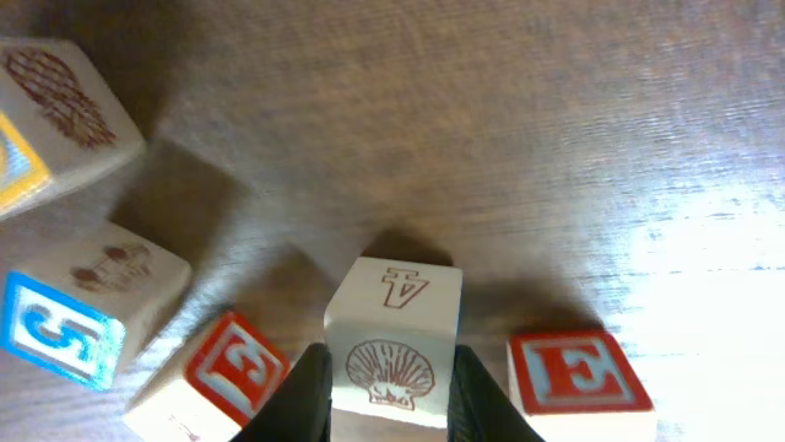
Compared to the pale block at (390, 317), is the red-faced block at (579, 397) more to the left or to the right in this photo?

right

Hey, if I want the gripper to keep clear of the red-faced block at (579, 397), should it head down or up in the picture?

up

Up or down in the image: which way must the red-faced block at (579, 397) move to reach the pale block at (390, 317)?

up

